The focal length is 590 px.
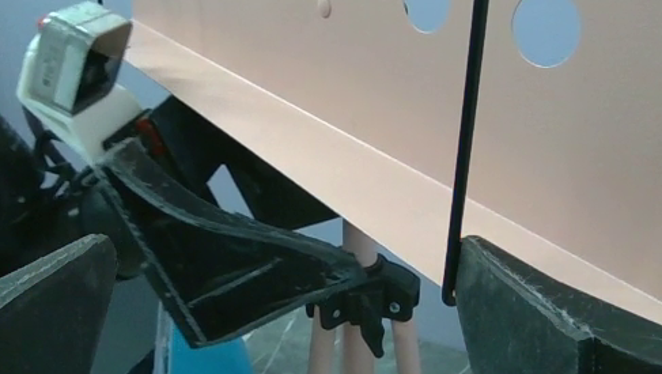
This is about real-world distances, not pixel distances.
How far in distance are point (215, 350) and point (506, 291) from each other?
1.682ft

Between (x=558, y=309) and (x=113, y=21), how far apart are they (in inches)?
9.37

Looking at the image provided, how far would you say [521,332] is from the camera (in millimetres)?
106

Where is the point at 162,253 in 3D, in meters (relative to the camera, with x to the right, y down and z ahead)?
(-0.074, 0.029, 0.255)

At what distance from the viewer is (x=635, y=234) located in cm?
14.7

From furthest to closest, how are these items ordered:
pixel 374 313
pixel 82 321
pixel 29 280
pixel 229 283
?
pixel 374 313 → pixel 229 283 → pixel 82 321 → pixel 29 280

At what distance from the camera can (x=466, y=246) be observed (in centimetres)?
14.0

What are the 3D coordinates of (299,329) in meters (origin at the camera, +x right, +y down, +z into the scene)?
(-0.042, 0.184, 0.767)

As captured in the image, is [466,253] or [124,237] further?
[124,237]

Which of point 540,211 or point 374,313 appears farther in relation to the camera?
point 374,313

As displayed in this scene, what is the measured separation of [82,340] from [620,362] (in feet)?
0.348

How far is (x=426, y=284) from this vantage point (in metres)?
0.731

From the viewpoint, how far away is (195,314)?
0.264 meters

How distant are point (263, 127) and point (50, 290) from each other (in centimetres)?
17.0

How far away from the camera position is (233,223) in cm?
25.3

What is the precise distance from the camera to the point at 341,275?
0.860 feet

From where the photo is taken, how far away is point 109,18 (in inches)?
10.42

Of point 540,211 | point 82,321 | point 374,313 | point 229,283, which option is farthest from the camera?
point 374,313

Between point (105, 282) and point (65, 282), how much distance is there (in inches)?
0.94

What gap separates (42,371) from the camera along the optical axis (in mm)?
109

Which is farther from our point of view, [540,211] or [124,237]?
[124,237]

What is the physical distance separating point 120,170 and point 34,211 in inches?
3.54

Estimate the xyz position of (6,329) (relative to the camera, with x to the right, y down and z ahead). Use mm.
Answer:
(-54, 24, 95)
